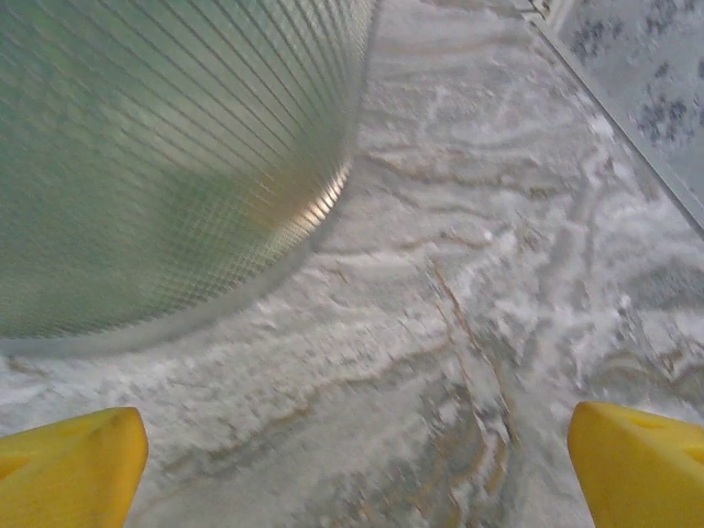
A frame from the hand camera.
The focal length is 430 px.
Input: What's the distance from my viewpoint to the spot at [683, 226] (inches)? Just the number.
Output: 8.4
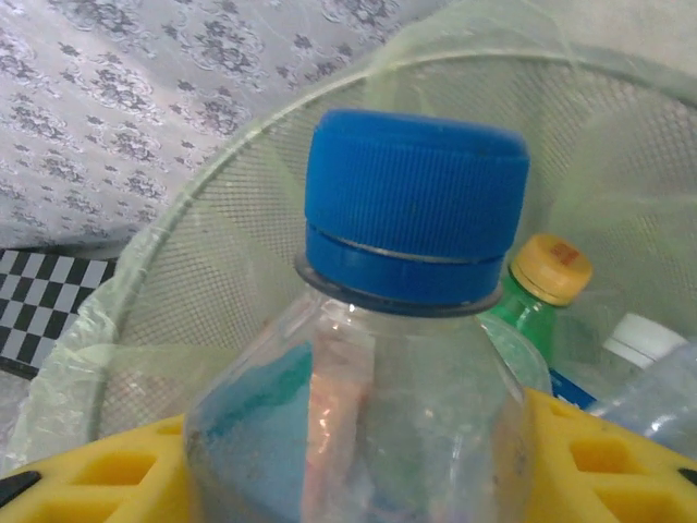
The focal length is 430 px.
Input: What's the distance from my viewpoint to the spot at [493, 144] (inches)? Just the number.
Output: 2.4
